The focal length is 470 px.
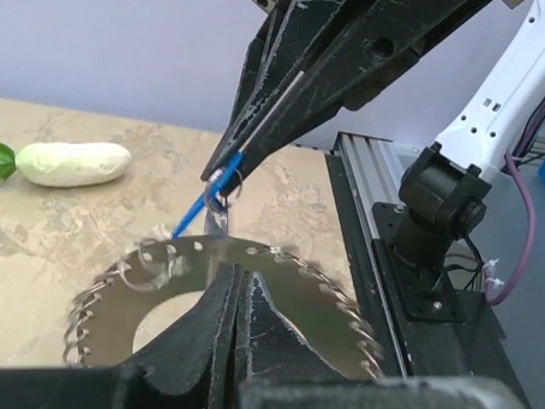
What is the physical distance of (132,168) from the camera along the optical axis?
0.62 meters

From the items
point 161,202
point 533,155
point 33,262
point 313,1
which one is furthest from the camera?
point 533,155

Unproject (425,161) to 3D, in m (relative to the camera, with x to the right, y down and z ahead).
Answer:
(0.163, -0.046, 0.499)

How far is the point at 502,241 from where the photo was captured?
65.4 cm

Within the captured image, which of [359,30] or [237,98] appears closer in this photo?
[359,30]

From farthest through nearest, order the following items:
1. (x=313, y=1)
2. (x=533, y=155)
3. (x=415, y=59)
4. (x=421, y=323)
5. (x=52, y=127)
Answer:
(x=533, y=155) → (x=52, y=127) → (x=421, y=323) → (x=415, y=59) → (x=313, y=1)

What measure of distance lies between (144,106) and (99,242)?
0.33 metres

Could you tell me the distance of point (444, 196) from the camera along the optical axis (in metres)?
0.48

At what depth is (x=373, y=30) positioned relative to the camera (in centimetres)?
16.0

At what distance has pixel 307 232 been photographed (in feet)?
1.96

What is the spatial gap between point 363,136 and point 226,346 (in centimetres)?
77.2

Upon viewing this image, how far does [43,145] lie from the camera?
0.53 metres

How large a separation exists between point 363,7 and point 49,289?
0.41 metres

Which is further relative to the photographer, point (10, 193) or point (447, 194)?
point (10, 193)

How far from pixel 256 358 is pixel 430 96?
0.78 m

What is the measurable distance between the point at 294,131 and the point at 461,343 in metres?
0.41

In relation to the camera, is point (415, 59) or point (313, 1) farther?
point (415, 59)

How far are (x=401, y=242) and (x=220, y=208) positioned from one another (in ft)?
1.42

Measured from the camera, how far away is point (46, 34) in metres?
0.69

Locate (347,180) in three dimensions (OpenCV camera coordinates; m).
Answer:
(0.114, -0.037, 0.716)

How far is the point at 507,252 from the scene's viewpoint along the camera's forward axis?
0.64 meters

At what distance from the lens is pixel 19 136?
62.5cm

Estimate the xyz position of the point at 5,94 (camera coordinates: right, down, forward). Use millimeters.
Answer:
(-432, -179, 745)
